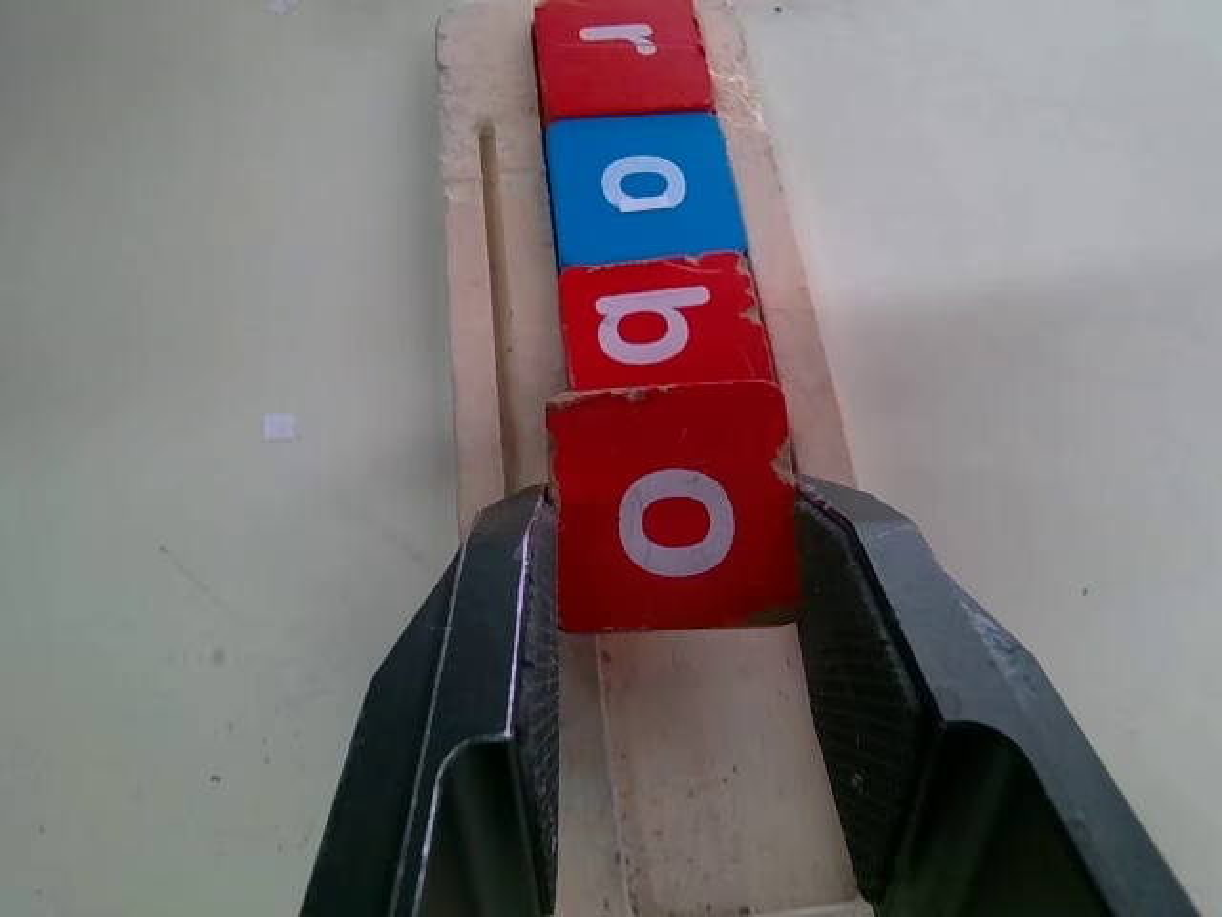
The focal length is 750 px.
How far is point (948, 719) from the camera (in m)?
0.06
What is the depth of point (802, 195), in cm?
13.4
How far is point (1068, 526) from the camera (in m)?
0.11
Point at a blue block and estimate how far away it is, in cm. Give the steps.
Position in the image: (621, 205)
Opposite edges: (552, 195), (733, 180)
Apparent span = √((733 - 552)² + (195 - 180)²) = 182 px
Physical span ≈ 3.1 cm
Distance from the camera = focal length × physical span / apparent span = 750 × 3.1 / 182 = 12.8 cm
